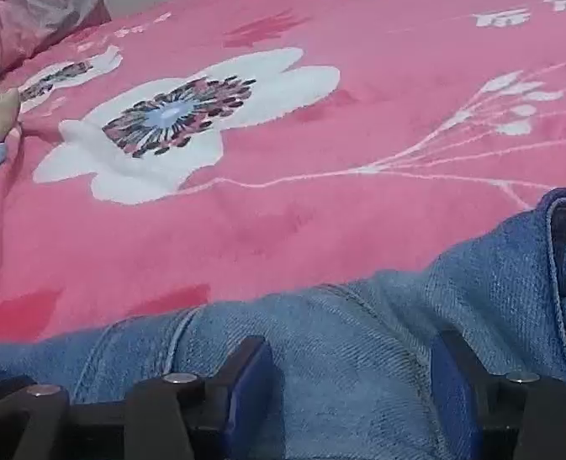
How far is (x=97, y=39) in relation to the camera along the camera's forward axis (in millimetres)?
1013

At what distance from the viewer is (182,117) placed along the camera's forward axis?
1.488 feet

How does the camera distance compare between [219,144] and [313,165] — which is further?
[219,144]

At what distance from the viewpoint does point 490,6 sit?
0.44 m

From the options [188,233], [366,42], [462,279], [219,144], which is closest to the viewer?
[462,279]

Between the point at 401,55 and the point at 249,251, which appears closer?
the point at 249,251

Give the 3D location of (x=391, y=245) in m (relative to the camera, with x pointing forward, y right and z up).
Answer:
(0.236, 0.041, -0.006)

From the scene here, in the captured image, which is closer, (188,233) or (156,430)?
(156,430)

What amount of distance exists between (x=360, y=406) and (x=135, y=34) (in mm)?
850

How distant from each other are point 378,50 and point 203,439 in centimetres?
38.8

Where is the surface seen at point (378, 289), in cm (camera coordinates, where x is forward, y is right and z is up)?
(16.5, 2.5, -1.6)

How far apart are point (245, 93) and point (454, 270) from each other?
1.091ft

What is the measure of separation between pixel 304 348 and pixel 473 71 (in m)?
0.24

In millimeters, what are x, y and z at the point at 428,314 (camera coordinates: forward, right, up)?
(150, 35, -21)

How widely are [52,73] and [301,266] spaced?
73.0cm

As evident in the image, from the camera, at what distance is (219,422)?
96 mm

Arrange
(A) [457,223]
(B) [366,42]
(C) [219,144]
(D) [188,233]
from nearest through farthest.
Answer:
(A) [457,223] → (D) [188,233] → (C) [219,144] → (B) [366,42]

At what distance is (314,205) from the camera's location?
0.930ft

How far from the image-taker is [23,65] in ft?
3.50

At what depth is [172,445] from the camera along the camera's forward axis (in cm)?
7.9

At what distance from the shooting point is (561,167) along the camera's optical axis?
0.762 feet

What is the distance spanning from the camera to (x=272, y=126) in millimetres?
381

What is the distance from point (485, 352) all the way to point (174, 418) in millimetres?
78
